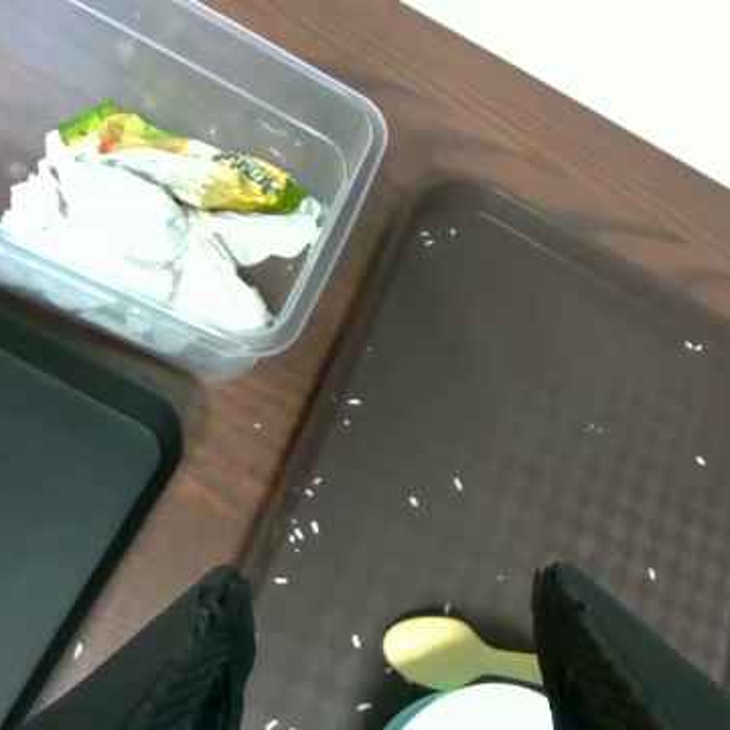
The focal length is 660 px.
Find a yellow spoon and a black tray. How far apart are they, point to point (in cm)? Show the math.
Yellow spoon: at (439, 655), depth ≈ 33.1 cm
Black tray: at (552, 422), depth ≈ 39.1 cm
Gap across the image ≈ 13.3 cm
Depth gap = 39.1 - 33.1 = 6.0 cm
Distance = √(gap across the image² + depth gap²) = √(13.3² + 6.0²) = 14.6 cm
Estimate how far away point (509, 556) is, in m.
0.36
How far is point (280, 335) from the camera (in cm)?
25.2
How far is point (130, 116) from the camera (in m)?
0.34
